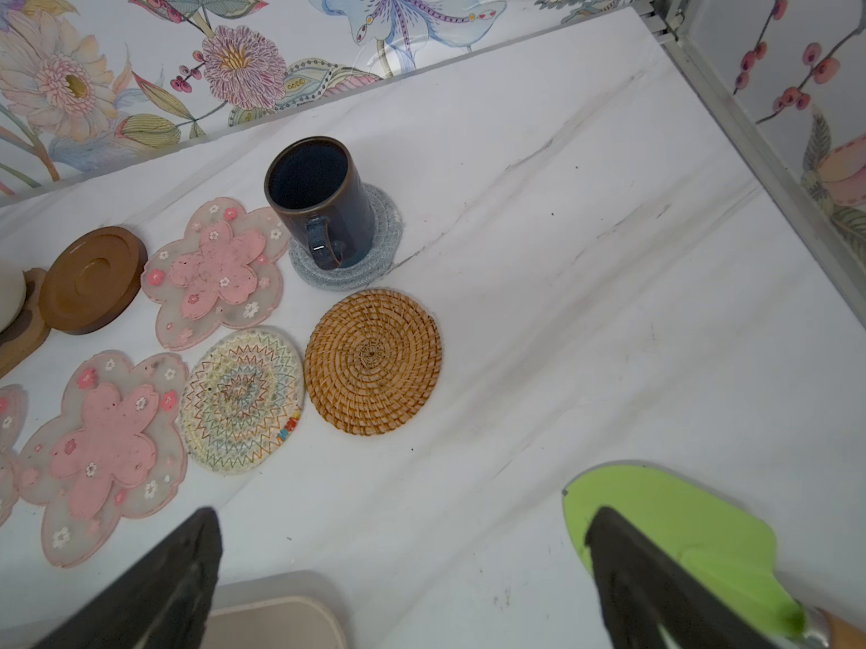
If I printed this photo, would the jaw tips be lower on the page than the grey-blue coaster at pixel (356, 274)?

Yes.

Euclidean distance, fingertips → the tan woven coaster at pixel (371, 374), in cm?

Around 18.6 cm to the tan woven coaster at pixel (371, 374).

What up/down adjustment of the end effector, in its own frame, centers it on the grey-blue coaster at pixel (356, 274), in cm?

The up/down offset of the grey-blue coaster at pixel (356, 274) from the tool axis, in the gripper's frame, is 2.5 cm down.

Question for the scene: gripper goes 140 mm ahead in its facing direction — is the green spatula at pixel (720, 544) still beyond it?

no

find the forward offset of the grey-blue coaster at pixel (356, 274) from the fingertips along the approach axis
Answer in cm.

Roughly 23.3 cm.

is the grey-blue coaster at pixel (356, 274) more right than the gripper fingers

no

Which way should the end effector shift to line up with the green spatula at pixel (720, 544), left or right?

Right.

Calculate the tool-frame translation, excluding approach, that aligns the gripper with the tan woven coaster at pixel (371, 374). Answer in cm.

Aligning the claw with the tan woven coaster at pixel (371, 374) in the gripper's own frame takes 1.9 cm left and 7.4 cm down.

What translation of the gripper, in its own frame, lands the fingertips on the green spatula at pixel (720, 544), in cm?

In the end effector's own frame, reaching the green spatula at pixel (720, 544) takes a move of 17.0 cm right, 10.1 cm down and 6.1 cm forward.

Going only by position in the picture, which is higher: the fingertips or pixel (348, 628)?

The fingertips are higher in the picture.

